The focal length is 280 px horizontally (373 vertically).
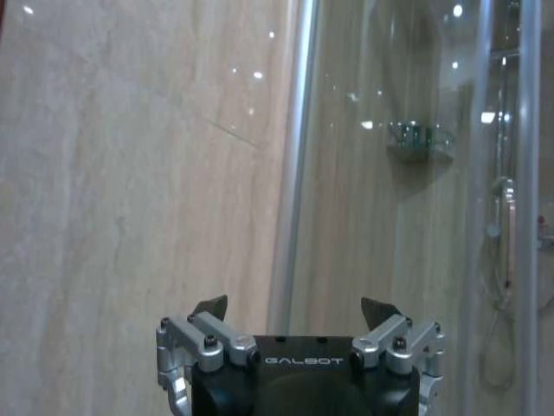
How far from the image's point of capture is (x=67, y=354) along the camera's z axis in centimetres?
37.3

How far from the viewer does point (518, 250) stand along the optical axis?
0.423 m

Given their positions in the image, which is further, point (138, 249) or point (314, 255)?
point (314, 255)

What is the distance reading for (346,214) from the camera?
662mm

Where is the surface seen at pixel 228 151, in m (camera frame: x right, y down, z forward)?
(-0.104, -0.089, 0.559)

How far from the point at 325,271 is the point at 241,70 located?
0.377m

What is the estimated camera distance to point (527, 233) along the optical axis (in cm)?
42.9

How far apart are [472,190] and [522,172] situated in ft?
0.229

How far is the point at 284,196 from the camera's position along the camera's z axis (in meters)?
0.669

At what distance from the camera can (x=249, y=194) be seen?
1.983 ft

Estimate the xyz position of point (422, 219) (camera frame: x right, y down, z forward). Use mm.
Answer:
(259, 12, 518)

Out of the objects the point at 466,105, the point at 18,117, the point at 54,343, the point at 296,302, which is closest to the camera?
the point at 18,117

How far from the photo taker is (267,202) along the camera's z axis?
64.7 centimetres

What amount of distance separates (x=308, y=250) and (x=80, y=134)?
458mm

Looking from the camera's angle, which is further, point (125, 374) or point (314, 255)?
point (314, 255)

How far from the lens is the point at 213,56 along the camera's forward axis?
525 mm

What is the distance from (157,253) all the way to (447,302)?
1.563 feet

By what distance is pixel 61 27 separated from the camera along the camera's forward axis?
35.7 cm

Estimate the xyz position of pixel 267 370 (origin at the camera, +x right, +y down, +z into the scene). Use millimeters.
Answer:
(-6, 52, 123)

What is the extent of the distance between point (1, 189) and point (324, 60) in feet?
2.043

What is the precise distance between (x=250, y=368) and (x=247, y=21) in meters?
0.578

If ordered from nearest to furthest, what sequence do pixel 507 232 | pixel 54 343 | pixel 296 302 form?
pixel 54 343 → pixel 507 232 → pixel 296 302
